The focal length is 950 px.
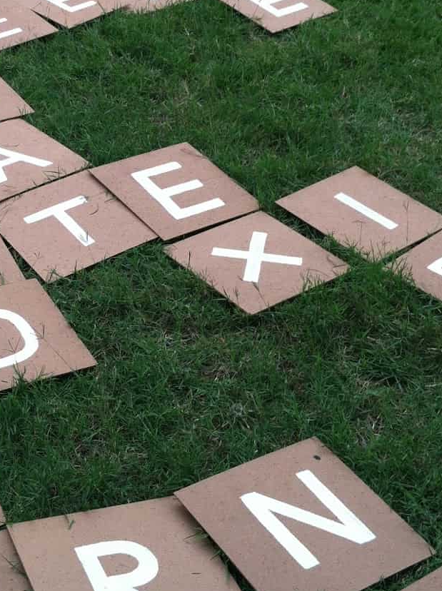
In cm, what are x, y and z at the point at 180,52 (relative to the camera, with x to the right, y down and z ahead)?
(-18, -110, 421)

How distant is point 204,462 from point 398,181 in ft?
5.09

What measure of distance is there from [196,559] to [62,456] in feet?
1.56

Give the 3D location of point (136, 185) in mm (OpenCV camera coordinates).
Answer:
(-312, -402, 3449)

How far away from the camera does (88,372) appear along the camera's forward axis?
280 cm

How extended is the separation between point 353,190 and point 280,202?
29cm

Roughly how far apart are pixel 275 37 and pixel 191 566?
9.27 feet

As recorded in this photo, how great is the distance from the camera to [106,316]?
2.99m

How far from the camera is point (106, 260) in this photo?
3.16 metres

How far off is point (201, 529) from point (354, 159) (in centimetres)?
183

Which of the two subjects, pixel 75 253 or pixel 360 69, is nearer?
pixel 75 253

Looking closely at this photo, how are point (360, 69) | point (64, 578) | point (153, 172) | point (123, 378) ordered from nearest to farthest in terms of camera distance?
point (64, 578)
point (123, 378)
point (153, 172)
point (360, 69)

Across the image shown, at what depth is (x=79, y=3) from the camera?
448cm

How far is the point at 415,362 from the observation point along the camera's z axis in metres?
2.92

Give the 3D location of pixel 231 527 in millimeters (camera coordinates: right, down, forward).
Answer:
(24, 564, 2377)

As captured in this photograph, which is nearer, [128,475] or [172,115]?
[128,475]

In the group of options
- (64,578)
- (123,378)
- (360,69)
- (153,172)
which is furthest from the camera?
(360,69)

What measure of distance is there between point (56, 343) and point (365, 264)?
1.07 metres

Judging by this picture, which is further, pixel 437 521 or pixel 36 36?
pixel 36 36

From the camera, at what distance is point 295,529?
240 cm

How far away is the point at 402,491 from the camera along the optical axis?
256cm

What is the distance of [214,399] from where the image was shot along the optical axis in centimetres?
276

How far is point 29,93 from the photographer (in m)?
3.92
